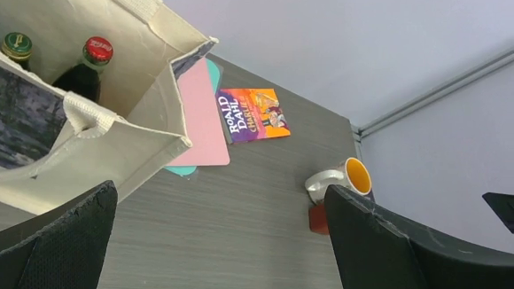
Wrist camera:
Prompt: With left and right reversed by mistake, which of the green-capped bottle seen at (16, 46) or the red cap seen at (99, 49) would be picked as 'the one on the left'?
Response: The red cap.

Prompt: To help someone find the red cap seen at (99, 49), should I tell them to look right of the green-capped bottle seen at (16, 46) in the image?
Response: Yes.

